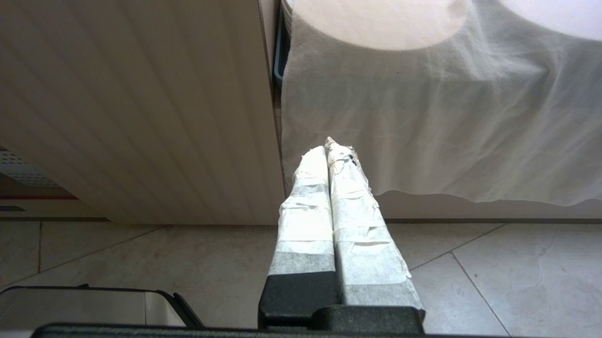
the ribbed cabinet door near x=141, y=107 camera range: 36.5 centimeters
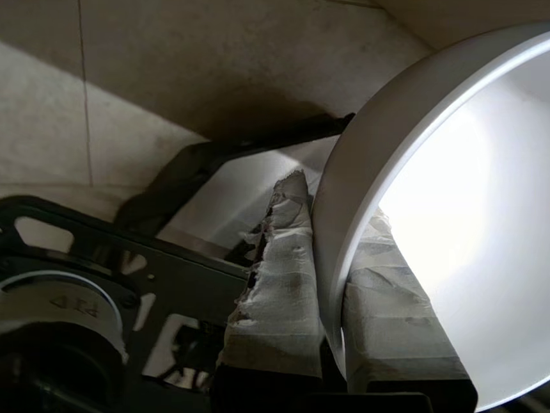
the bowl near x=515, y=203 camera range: 13.7 centimeters
